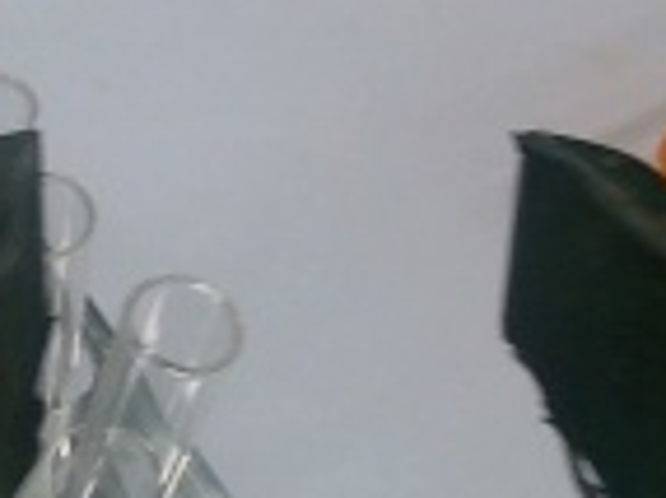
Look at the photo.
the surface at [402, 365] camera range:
28.1 centimetres
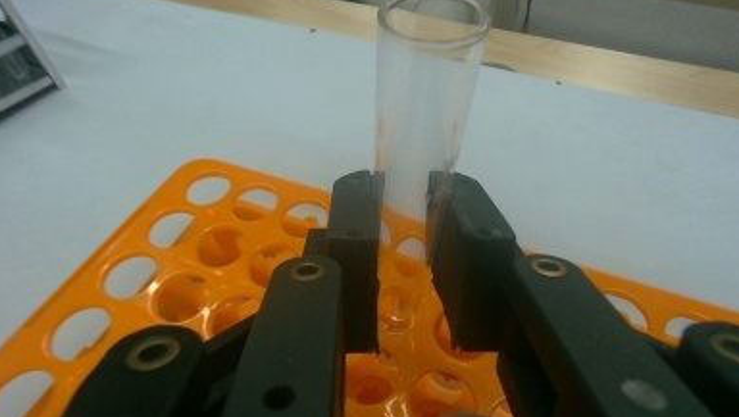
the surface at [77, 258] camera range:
21.0 centimetres
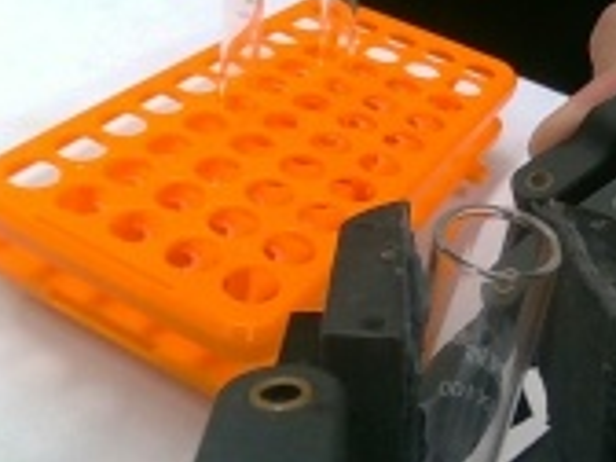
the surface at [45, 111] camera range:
40.2 centimetres
